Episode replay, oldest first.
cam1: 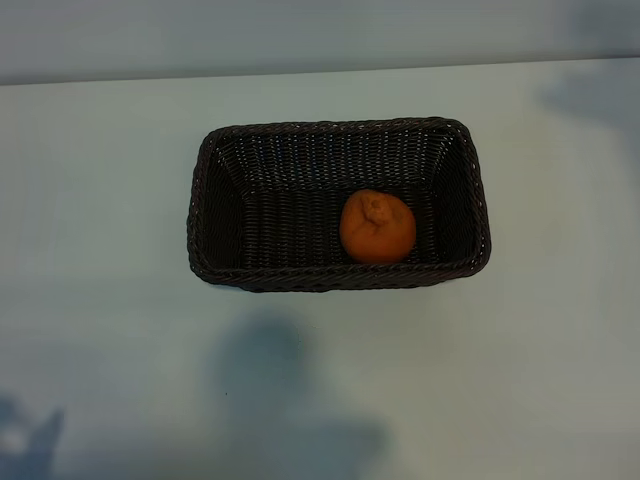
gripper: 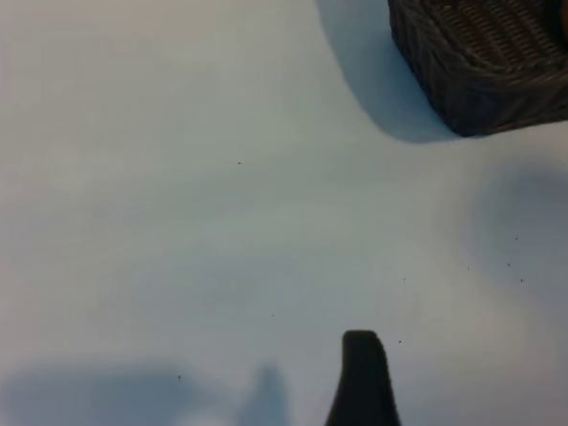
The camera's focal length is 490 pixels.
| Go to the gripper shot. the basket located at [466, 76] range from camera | 33.1 centimetres. |
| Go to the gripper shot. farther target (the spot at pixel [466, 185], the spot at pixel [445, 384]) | The spot at pixel [466, 185]. |
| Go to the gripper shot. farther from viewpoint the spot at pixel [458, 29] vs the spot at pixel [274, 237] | The spot at pixel [458, 29]. |
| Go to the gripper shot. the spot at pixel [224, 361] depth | 32.2 centimetres. |
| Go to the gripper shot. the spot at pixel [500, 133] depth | 42.2 centimetres. |
